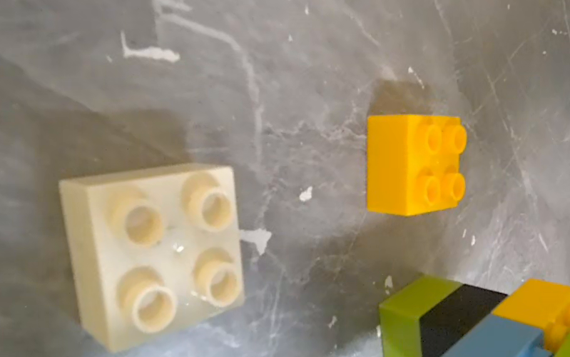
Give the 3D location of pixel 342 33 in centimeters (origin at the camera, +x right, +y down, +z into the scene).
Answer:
(2.0, -4.4, 15.9)

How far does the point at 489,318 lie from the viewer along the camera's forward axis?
0.487 feet

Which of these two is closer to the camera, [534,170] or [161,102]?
[161,102]

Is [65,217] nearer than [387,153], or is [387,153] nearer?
[65,217]

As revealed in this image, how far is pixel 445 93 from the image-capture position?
0.648 feet

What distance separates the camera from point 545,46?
25.7 cm

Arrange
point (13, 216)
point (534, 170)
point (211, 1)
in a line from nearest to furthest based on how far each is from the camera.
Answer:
point (13, 216), point (211, 1), point (534, 170)

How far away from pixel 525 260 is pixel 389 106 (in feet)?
0.486

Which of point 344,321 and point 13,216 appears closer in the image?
point 13,216

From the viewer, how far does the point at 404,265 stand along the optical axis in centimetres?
18.6

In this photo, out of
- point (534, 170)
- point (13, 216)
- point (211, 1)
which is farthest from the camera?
point (534, 170)

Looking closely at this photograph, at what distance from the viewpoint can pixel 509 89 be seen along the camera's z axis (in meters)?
0.234

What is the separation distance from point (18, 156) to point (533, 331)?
14.3 centimetres

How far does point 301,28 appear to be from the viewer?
14.8cm

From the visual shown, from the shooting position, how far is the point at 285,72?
145 millimetres

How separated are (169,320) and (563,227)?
0.282 m

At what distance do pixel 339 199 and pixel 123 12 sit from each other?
0.083 metres

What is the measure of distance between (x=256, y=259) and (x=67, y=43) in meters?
0.069

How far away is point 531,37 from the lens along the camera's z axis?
0.245 m

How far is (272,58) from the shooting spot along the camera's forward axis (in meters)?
0.141

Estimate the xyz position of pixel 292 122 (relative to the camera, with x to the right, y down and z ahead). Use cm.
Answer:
(0.3, -1.5, 14.7)

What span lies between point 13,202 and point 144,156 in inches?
1.12

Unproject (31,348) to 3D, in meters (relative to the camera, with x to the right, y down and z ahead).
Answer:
(-0.053, 0.034, 0.105)
